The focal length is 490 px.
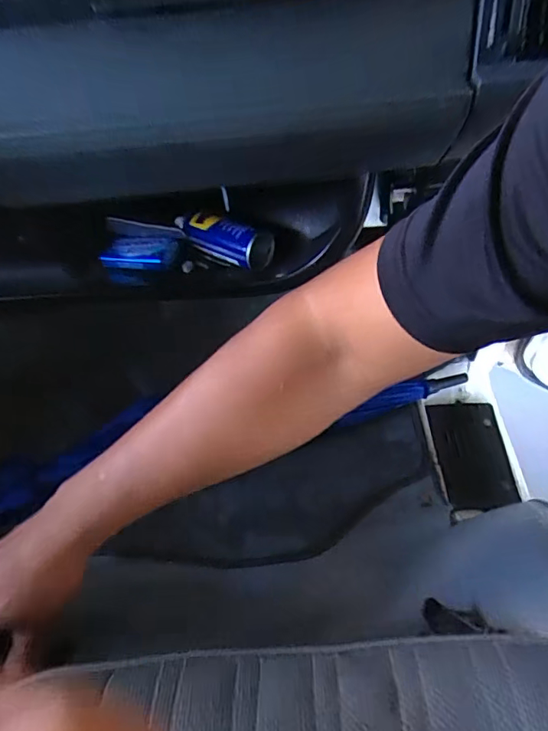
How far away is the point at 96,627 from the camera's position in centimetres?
52.1

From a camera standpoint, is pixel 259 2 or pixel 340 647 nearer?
pixel 259 2

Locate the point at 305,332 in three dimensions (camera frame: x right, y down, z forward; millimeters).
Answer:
(19, -20, 301)

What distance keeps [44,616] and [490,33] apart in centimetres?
48.7

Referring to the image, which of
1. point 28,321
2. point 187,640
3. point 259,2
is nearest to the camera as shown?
point 259,2

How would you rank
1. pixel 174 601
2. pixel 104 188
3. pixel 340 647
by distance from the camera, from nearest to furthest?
pixel 340 647, pixel 104 188, pixel 174 601

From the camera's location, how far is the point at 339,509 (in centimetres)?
72.0

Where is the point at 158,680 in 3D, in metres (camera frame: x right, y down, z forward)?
(-0.074, 0.200, 0.313)

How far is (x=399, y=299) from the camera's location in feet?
0.88

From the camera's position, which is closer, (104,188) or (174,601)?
(104,188)

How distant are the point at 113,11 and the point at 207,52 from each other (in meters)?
0.06

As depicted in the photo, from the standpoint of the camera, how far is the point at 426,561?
587 millimetres

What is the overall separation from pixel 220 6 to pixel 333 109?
0.13 metres

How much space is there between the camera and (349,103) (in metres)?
0.38

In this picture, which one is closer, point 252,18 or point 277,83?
point 252,18

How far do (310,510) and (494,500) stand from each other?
292mm

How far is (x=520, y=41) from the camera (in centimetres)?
30.8

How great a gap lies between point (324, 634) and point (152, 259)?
44.8 cm

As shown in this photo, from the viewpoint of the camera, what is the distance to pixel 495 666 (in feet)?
0.99

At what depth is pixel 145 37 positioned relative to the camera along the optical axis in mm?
322

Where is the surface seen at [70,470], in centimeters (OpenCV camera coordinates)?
(-28.2, 14.6, 68.3)

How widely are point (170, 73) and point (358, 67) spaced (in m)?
0.14

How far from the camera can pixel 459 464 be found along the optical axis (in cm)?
80.3
